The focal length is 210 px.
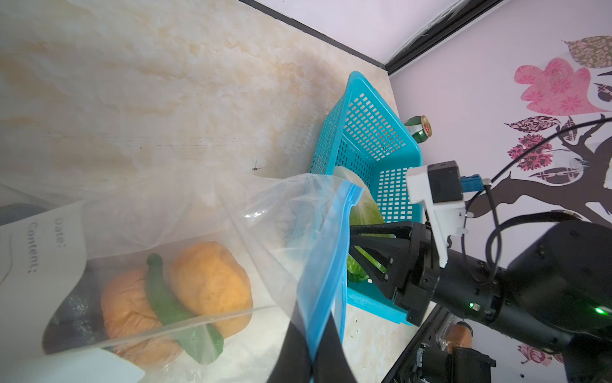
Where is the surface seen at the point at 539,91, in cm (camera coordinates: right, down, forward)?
(57.0, -21.0, 52.8)

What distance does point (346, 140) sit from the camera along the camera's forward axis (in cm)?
49.4

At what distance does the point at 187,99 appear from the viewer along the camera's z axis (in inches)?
11.33

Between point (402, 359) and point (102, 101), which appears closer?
point (102, 101)

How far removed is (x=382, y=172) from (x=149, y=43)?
487mm

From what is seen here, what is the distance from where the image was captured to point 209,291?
18.3 cm

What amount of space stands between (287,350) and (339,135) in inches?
11.07

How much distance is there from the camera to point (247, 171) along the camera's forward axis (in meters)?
0.322

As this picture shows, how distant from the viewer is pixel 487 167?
2.010ft

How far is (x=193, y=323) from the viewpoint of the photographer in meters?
0.182

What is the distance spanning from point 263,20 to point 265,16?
17 mm

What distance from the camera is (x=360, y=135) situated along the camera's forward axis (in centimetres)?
48.6

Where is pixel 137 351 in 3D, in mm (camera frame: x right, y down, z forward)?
(-135, 124, 167)

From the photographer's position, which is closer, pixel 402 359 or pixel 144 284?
pixel 144 284

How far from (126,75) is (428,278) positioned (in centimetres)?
38.4

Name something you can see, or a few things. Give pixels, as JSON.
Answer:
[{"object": "zipper", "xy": [331, 252]}]

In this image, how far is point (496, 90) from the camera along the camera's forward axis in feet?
1.918

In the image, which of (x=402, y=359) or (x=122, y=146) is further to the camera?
(x=402, y=359)
